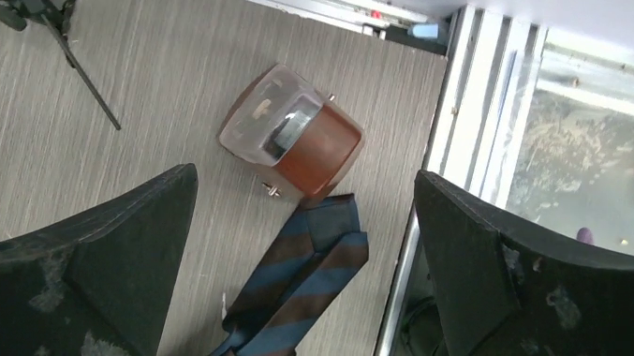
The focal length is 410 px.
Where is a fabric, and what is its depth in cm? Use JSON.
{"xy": [315, 258], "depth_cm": 37.7}
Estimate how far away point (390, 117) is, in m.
0.39
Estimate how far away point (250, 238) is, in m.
0.38
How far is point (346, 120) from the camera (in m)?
0.19
